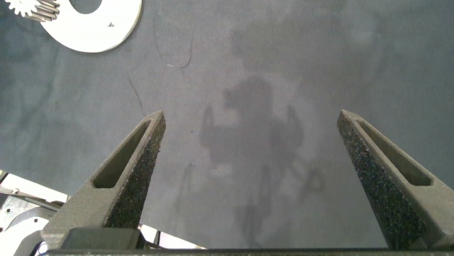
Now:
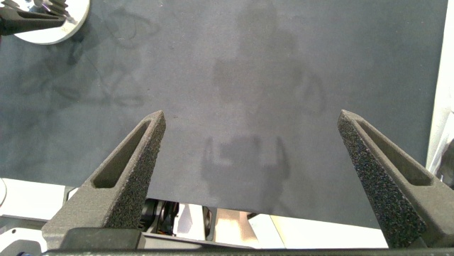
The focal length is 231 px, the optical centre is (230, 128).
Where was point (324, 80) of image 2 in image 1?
hidden
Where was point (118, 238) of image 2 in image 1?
on the gripper
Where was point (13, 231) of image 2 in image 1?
[36, 218]
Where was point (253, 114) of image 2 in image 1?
[299, 186]
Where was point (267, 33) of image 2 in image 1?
[343, 102]
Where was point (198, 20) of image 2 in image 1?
[267, 67]
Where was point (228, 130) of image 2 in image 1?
[267, 195]
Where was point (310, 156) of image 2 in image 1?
[344, 241]
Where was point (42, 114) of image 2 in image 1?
[73, 127]
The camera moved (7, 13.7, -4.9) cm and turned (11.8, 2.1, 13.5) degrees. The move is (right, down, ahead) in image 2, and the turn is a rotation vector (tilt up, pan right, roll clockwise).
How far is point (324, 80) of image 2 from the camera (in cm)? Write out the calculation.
Same point in image 1: hidden, so can't triangulate
Depth by eye ~ 33.7 cm
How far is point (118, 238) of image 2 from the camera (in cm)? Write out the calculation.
Same point in image 1: it moves with the camera, so can't triangulate
Depth by eye ~ 6.1 cm
